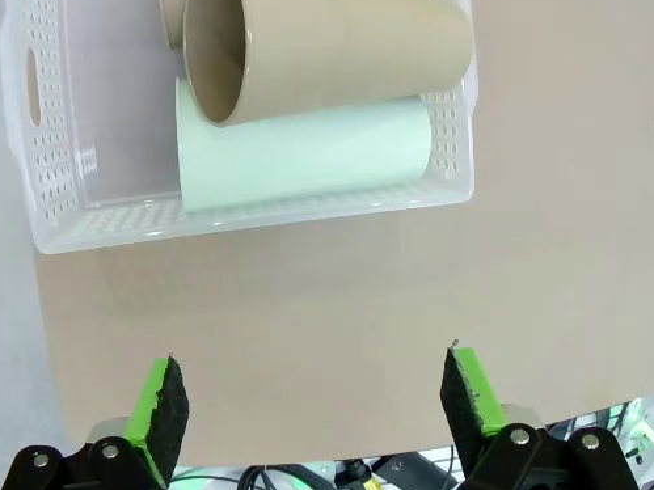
[request] Which is nearer to the camera, would you say: the pale mint cup at x=302, y=159 or pixel x=320, y=80?
[reply] Pixel x=320, y=80.
[request] What's the depth to the white lattice basket at x=67, y=226?
[reply] 29.4 cm.
[request] Say the depth of the brown cup at x=328, y=42.
[reply] 21.8 cm.
[request] Say whether pixel x=7, y=263 sits closer to the lens than pixel x=101, y=389 does.
[reply] No.
[request] closest to cam between pixel x=264, y=70 and pixel x=327, y=451?
[reply] Pixel x=264, y=70.
[request] Need depth of pixel x=496, y=290 from the camera.
[reply] 42.6 cm.
[request] Checking: how far is pixel x=88, y=186 from my camera right now?
[reply] 32.5 cm.
